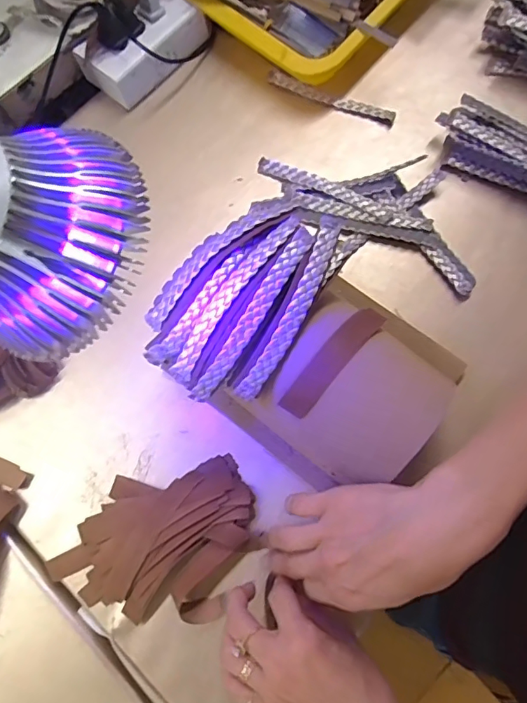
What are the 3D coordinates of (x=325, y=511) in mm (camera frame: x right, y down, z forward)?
(40, 103, 319)

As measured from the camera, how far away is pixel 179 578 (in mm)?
387

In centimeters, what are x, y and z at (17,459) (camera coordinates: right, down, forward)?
(-21.2, 9.3, 42.9)

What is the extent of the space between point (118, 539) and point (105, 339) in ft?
0.575

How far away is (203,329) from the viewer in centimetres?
31.8

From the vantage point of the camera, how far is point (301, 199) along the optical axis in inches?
18.10

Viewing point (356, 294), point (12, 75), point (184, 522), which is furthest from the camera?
point (12, 75)

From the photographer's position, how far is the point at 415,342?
420 millimetres

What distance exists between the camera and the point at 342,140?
484 millimetres

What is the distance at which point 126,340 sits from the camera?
0.453m

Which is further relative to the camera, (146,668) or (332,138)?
(332,138)

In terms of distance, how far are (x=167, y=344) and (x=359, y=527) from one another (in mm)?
168

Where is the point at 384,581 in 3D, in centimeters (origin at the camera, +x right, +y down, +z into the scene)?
(7.1, 13.4, 29.0)

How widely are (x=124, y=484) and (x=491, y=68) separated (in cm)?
52.3

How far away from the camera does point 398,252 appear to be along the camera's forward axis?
453 mm

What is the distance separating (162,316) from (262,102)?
11.42 inches

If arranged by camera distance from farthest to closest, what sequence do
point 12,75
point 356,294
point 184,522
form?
point 12,75, point 356,294, point 184,522

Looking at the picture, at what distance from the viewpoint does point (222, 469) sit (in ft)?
1.347

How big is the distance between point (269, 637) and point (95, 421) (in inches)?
8.80

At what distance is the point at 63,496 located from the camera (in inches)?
16.52

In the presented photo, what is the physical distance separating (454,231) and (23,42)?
0.457m

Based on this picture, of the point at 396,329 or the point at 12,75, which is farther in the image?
the point at 12,75
